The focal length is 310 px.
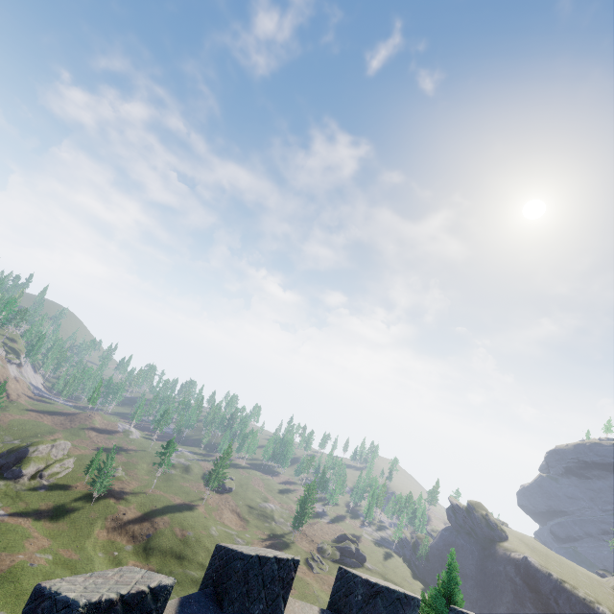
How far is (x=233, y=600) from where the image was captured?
5.64 m

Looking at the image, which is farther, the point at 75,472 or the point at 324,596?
the point at 75,472

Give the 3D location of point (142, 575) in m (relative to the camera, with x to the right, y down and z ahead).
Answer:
(-2.52, 4.10, 4.70)

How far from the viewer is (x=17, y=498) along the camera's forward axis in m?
52.3

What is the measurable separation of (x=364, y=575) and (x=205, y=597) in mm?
3483

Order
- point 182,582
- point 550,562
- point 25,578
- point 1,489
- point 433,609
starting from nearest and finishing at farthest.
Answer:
point 433,609, point 25,578, point 182,582, point 1,489, point 550,562

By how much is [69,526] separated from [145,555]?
45.1 feet

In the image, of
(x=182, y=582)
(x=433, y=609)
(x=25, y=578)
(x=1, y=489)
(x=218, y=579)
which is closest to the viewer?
(x=218, y=579)

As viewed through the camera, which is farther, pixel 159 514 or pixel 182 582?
pixel 159 514

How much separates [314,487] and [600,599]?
206ft

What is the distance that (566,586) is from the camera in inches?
2554

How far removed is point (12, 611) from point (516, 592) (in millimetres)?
93053

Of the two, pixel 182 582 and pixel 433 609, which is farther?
pixel 182 582

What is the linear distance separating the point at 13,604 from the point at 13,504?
2342cm

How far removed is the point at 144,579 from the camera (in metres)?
4.48

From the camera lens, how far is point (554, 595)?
65.2m

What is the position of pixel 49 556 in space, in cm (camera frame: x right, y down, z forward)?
(-3705, 3595, 4416)

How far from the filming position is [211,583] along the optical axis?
6176mm

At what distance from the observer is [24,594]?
117ft

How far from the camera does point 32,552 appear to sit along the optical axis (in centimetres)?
4322

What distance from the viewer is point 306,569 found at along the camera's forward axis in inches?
2547

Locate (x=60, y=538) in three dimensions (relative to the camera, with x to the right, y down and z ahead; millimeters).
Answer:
(-39377, 37074, 49125)

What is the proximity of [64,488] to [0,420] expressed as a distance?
32.0 m
